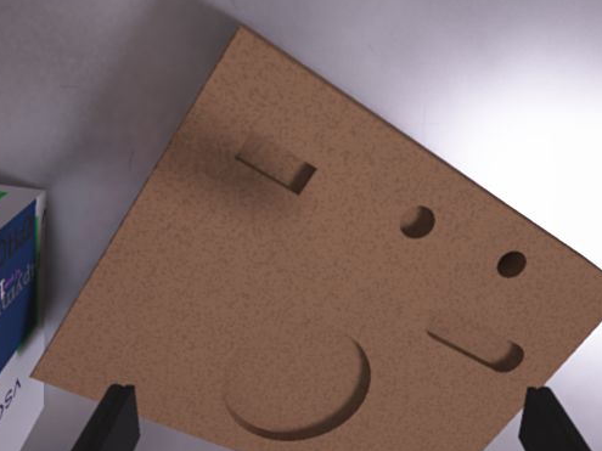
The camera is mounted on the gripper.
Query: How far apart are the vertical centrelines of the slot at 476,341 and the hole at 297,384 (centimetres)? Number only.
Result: 7
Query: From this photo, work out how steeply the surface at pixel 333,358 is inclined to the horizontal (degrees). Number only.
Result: 0
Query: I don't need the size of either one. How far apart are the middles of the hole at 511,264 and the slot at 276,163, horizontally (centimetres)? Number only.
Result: 9
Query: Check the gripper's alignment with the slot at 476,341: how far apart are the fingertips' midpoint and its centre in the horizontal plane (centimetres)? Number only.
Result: 7
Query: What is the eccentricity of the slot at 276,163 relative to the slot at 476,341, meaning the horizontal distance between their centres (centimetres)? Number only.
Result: 10
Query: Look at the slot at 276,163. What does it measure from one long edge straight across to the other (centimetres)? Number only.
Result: 1
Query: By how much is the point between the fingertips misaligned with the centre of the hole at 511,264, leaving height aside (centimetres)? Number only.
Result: 7
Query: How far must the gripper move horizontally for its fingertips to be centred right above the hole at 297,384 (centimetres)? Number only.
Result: 5
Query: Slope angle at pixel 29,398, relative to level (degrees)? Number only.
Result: 90
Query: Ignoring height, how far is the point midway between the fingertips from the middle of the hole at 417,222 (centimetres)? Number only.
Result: 4
